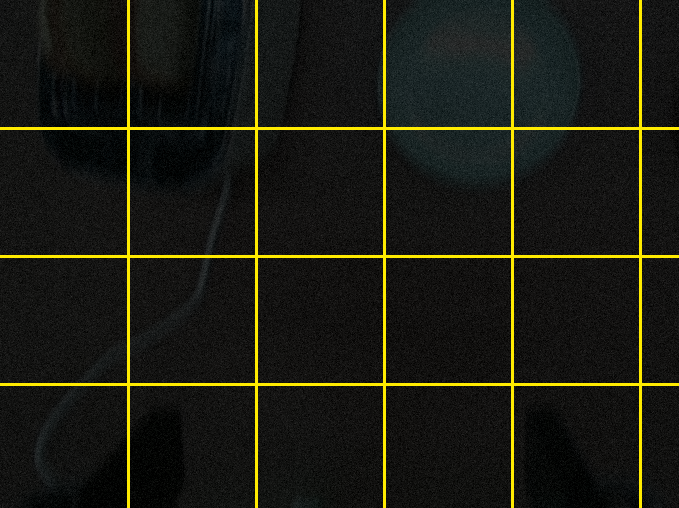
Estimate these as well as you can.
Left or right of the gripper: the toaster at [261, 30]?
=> left
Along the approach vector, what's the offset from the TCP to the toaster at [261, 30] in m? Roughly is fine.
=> 0.31
